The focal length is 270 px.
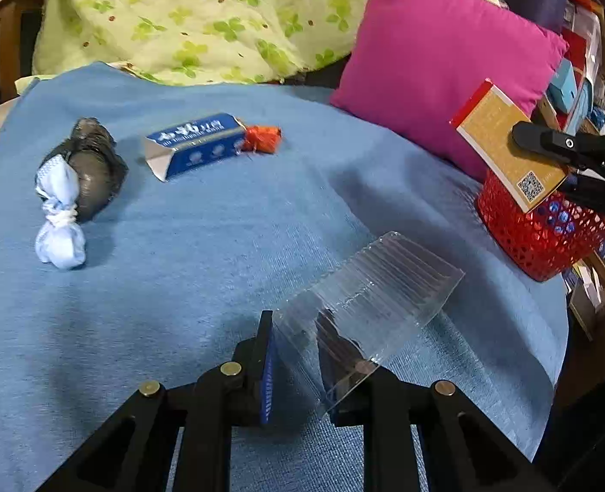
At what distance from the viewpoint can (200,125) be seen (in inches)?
8.51

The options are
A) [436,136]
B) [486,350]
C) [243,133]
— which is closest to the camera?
[486,350]

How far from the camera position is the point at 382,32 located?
0.337 meters

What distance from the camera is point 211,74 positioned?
0.585 metres

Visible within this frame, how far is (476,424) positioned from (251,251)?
155mm

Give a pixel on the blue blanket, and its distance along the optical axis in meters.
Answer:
[208, 235], 0.175 meters

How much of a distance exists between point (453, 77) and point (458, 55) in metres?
0.043

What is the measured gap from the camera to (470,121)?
132mm

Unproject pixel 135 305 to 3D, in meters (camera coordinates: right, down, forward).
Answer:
(-0.096, 0.034, 0.128)

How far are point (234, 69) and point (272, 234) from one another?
0.676 meters

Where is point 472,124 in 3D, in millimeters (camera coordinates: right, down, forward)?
(111, -79, 132)

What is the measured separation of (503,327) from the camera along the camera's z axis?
167mm

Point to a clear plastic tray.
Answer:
(370, 295)

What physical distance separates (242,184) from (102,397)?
0.630 ft

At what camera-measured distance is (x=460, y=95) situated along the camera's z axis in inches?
12.23

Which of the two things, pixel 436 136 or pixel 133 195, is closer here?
pixel 133 195

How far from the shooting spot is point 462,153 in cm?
37.3

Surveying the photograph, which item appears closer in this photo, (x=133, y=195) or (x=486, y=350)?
(x=486, y=350)

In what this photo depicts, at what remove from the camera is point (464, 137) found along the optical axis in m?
0.142
